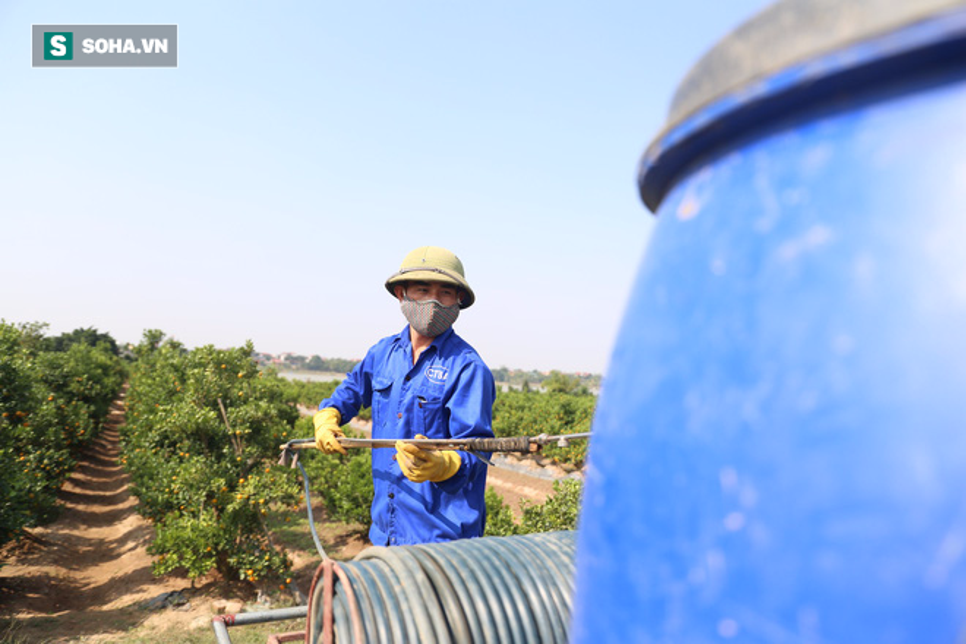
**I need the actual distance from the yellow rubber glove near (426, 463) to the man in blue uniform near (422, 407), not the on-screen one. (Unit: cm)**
approx. 30.8 cm

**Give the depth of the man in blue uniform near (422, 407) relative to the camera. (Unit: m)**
approx. 2.060 m

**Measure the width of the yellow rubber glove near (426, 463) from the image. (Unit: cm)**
approx. 12.3 cm

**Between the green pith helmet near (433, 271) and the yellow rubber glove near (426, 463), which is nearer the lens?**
the yellow rubber glove

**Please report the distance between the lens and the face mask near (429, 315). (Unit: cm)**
approx. 207.1 cm

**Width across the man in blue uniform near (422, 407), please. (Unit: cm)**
approx. 53.8 cm

